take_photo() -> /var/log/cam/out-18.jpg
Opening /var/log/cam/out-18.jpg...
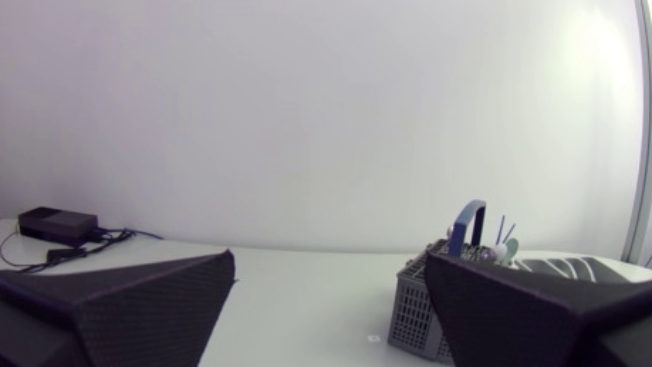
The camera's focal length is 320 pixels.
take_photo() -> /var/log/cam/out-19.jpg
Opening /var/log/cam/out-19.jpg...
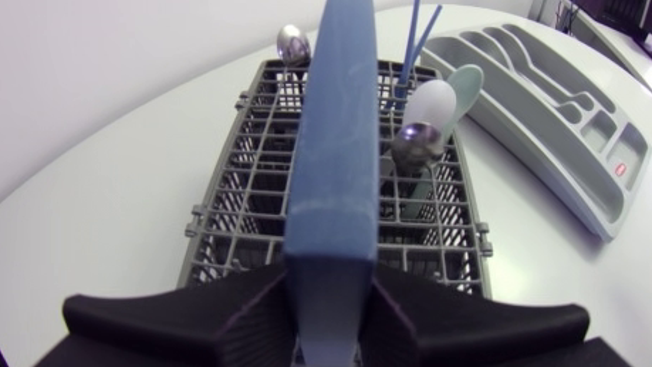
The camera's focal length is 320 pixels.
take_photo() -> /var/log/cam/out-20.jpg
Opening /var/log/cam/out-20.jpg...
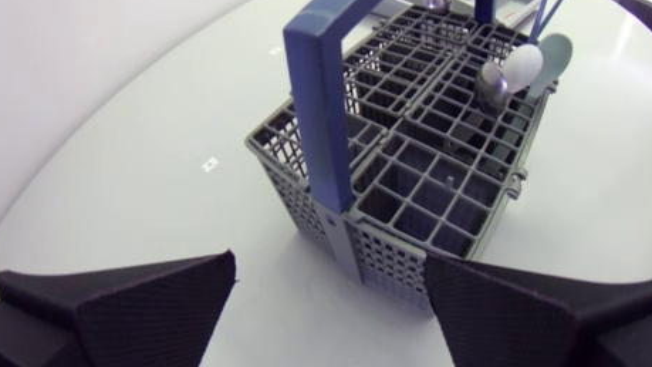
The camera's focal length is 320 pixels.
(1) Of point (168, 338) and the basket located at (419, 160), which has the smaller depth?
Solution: point (168, 338)
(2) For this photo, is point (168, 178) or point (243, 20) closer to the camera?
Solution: point (168, 178)
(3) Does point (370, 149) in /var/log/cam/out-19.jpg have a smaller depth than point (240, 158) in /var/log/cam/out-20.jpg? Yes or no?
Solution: Yes
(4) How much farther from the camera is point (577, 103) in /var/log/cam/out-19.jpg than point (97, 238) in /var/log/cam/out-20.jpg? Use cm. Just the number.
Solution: 5
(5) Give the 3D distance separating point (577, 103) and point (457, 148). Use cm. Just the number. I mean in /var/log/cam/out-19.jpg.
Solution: 38
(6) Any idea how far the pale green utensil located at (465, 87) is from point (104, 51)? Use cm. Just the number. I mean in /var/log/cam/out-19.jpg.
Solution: 44
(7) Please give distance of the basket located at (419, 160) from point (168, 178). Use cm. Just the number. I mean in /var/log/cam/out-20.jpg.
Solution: 31
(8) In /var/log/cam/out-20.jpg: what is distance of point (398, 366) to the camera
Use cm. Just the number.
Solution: 21
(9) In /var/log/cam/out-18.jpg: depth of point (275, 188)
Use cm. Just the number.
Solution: 79
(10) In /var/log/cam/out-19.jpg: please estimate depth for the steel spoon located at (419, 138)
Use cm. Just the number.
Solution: 17
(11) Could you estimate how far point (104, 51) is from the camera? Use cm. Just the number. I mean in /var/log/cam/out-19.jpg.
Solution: 34
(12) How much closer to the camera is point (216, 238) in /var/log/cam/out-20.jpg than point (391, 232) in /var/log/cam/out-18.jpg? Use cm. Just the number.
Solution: 54
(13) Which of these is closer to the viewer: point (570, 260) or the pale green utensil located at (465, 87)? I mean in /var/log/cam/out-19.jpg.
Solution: pale green utensil located at (465, 87)
